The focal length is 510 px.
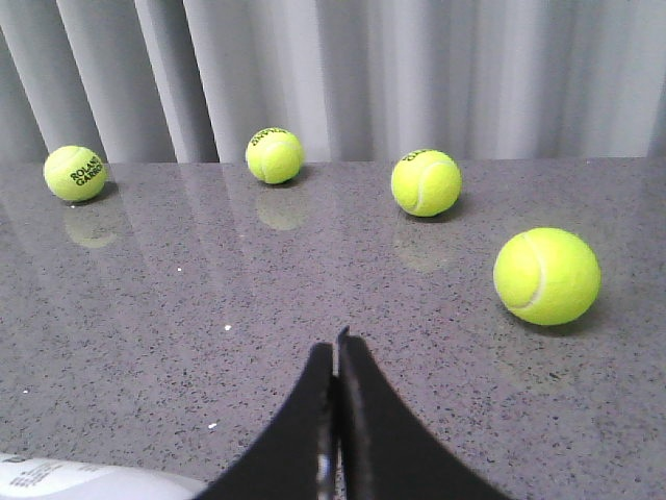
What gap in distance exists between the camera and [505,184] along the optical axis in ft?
1.806

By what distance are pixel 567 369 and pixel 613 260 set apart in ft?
0.449

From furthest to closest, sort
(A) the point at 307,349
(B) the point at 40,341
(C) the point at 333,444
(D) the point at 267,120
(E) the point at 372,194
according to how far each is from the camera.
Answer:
(D) the point at 267,120, (E) the point at 372,194, (B) the point at 40,341, (A) the point at 307,349, (C) the point at 333,444

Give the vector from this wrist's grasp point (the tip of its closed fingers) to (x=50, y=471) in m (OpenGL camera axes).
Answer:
(-0.120, -0.065, -0.097)

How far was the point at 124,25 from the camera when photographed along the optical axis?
66.0cm

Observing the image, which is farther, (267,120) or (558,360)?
(267,120)

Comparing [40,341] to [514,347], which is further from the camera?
[40,341]

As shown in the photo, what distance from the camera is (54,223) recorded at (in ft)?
1.941

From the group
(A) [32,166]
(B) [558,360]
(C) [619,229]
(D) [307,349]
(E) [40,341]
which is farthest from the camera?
(A) [32,166]

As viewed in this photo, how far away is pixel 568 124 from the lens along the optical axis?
2.000 ft

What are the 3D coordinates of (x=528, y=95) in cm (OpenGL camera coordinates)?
(21.8, 16.4, -58.6)

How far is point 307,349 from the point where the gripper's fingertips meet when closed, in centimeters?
24.1

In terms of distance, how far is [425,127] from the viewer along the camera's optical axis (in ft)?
2.069

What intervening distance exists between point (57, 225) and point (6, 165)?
32.1cm

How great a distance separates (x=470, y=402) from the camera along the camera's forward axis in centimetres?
29.9

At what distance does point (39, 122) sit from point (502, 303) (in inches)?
26.89

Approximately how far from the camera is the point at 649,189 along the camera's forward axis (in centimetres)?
50.6

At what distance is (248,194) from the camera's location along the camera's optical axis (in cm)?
60.2

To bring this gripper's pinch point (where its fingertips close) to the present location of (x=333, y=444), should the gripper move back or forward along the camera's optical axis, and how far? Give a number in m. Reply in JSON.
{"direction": "back", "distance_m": 0.043}

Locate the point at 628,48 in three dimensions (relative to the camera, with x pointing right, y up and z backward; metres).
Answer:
(0.308, 0.202, -0.544)

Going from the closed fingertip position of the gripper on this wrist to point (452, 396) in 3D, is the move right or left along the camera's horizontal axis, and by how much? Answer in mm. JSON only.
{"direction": "right", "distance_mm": 68}

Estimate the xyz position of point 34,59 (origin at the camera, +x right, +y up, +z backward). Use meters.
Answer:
(-0.407, 0.241, -0.691)

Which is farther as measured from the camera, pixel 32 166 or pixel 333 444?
pixel 32 166

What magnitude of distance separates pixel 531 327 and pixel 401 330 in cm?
8.8

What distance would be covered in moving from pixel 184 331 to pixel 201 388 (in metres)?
0.066

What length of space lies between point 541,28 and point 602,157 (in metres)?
0.161

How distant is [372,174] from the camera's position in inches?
24.23
